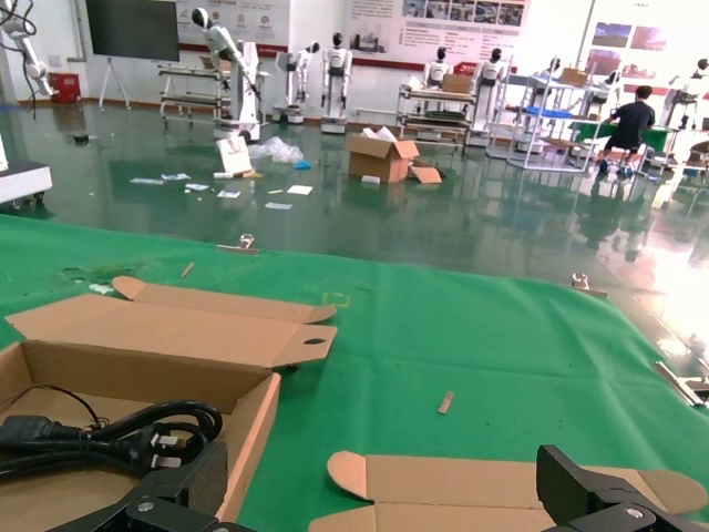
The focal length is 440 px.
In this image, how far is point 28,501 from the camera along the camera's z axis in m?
0.31

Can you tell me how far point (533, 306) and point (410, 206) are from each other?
3.08 meters

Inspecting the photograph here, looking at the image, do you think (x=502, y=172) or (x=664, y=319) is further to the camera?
(x=502, y=172)

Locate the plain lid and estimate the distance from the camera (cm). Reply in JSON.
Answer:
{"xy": [499, 488], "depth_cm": 35.0}

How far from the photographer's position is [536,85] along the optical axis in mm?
4788

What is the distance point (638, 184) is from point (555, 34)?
6.428ft

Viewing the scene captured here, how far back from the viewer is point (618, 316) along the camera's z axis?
63.4 centimetres

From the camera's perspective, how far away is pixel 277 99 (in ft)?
18.87

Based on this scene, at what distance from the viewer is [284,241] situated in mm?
2854

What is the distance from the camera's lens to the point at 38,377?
15.93 inches

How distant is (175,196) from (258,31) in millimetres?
3237

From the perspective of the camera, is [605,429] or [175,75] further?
[175,75]

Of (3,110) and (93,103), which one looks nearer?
(3,110)

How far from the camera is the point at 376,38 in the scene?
17.731ft

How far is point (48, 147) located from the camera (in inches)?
166.24

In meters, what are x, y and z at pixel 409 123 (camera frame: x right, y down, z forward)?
(0.649, -1.798, 5.363)

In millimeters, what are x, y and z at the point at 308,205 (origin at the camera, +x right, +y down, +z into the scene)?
(-388, -508, 3491)

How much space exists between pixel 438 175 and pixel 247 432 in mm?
4321

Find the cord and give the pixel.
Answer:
(112,432)
